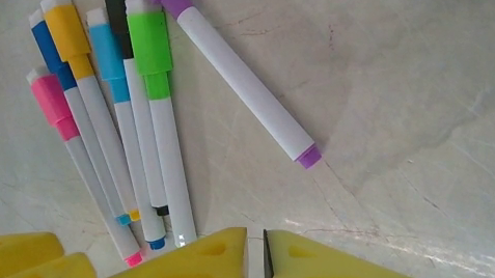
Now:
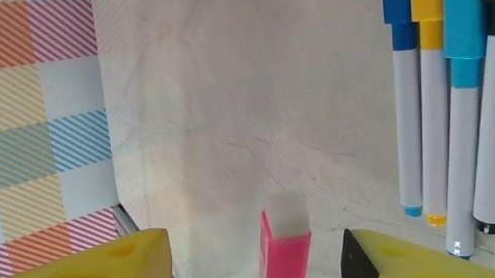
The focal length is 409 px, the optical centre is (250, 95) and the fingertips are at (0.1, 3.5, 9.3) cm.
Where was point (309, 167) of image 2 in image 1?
[50, 200]
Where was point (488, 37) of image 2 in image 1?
[123, 60]
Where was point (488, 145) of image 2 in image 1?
[143, 144]
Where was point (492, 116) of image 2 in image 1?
[140, 121]
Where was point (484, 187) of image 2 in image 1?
[150, 178]
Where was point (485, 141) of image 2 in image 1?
[141, 142]
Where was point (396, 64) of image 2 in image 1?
[68, 100]
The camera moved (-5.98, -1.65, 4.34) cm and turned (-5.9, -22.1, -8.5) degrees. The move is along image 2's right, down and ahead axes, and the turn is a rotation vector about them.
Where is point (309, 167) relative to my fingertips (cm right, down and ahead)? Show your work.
Same point in image 1: (50, 200)
Lens distortion: small
Corrected for the turn = (50, 200) rotated by (5.9, 22.1, 8.5) degrees = (215, 131)
Parallax in x = 215 - 309 = -94 px
Pixels from centre = 215 - 250 = -35 px
Depth = (focal length · move right - pixels from centre · move ahead) / parallax = (409 · (-5.98) - (-35) · 4.34) / (-94) = (-2445.82 - (-151.9)) / (-94) = -2293.92 / (-94) = 24.4 cm
Right of the camera = (x - centre x) · depth / focal length = (309 - 250) · 24.4 / 409 = 3.5 cm
Down from the camera = (y - centre y) · depth / focal length = (167 - 95) · 24.4 / 409 = 4.3 cm
Offset = (right, down, depth) - fingertips = (3.5, 4.3, 24.4) - (0.1, 3.5, 9.3) = (3.4, 0.8, 15.1) cm
Between the fingers? no
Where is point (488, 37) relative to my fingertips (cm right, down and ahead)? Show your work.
Same point in image 1: (123, 60)
Lens distortion: small
Corrected for the turn = (123, 60) rotated by (5.9, 22.1, 8.5) degrees = (293, 12)
Parallax in x = 293 - 488 = -195 px
Pixels from centre = 293 - 250 = 43 px
Depth = (focal length · move right - pixels from centre · move ahead) / parallax = (409 · (-5.98) - 43 · 4.34) / (-195) = (-2445.82 - 186.62) / (-195) = -2632.44 / (-195) = 13.5 cm
Right of the camera = (x - centre x) · depth / focal length = (488 - 250) · 13.5 / 409 = 7.9 cm
Down from the camera = (y - centre y) · depth / focal length = (37 - 95) · 13.5 / 409 = -1.9 cm
Offset = (right, down, depth) - fingertips = (7.9, -1.9, 13.5) - (0.1, 3.5, 9.3) = (7.8, -5.4, 4.2) cm
Between the fingers? no
